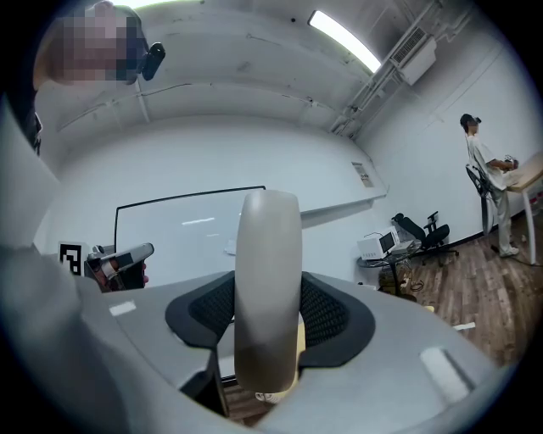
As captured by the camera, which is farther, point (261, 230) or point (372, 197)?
point (372, 197)

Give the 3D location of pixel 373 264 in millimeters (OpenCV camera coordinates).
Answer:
(1047, 515, 1069)

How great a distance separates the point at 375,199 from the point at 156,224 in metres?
3.178

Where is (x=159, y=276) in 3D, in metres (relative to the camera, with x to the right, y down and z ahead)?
(-0.694, 0.385, 0.589)

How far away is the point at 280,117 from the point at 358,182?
5.697ft

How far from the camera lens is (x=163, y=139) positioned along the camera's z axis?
3.571ft

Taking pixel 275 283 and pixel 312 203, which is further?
pixel 312 203

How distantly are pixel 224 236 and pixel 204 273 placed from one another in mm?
266

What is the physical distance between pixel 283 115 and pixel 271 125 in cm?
36.5

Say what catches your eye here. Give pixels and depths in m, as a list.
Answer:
- handset (266, 279): 0.080 m

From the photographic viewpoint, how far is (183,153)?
1097 millimetres

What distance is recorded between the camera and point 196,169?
3.541 feet

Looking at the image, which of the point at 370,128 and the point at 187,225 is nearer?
the point at 187,225

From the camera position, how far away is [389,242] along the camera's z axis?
1.129 m

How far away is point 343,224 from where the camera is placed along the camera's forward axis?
1.641 meters

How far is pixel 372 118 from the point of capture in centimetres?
207.3

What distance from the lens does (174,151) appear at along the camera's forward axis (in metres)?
1.070

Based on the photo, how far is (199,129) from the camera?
1.318 m
